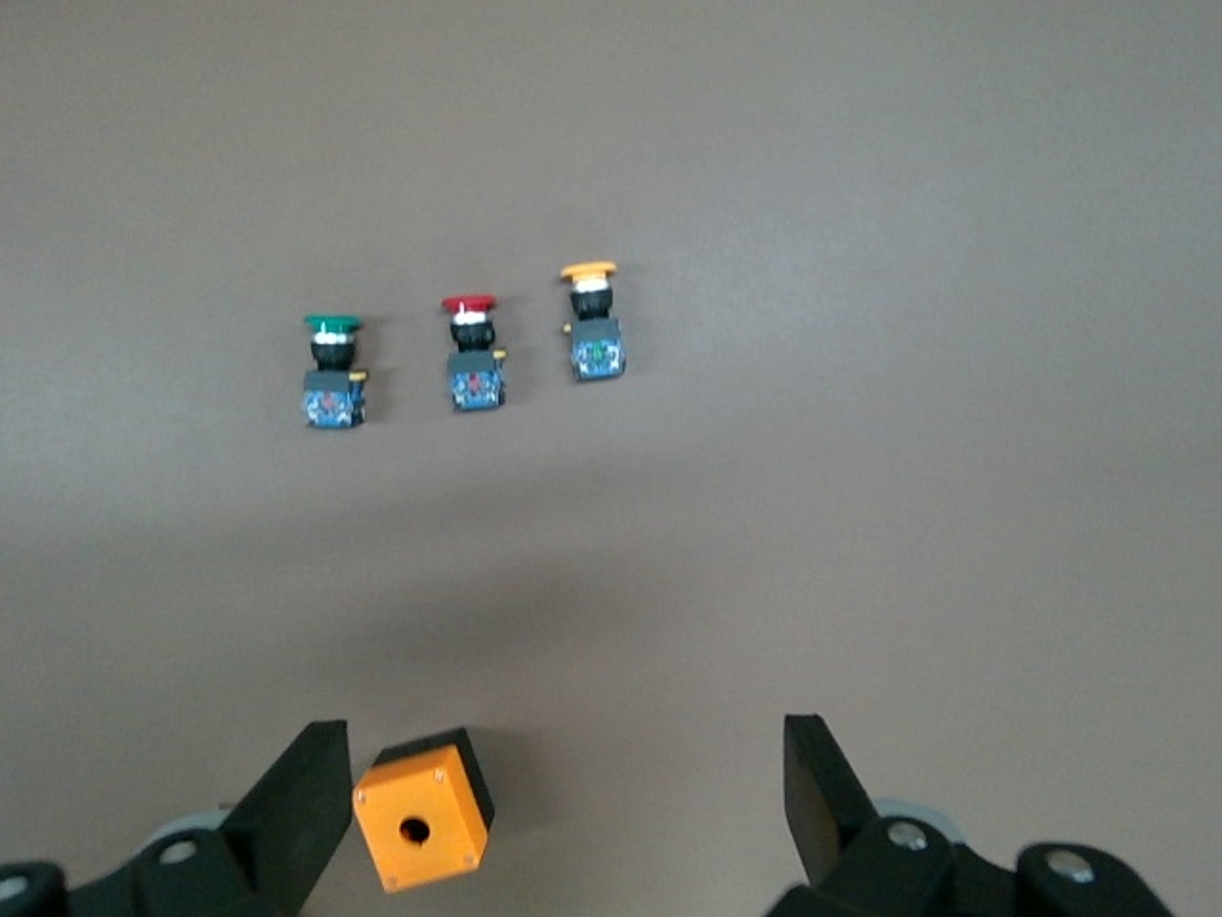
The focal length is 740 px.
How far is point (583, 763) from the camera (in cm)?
57.3
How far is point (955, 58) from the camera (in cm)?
50.1
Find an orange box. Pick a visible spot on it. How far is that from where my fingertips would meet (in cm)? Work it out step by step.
Where the fingertips would meet: at (566, 730), depth ≈ 16.4 cm
Orange box: at (422, 803), depth ≈ 51.3 cm
Ahead = object depth - fingertip depth = 51.3 - 16.4 = 34.9 cm
Right of the fingertips ≈ -12.4 cm
Down from the fingertips ≈ 17.9 cm
Distance = √(ahead² + right² + down²) = √(34.9² + (-12.4)² + 17.9²) = 41.1 cm
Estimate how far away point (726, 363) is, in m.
0.533
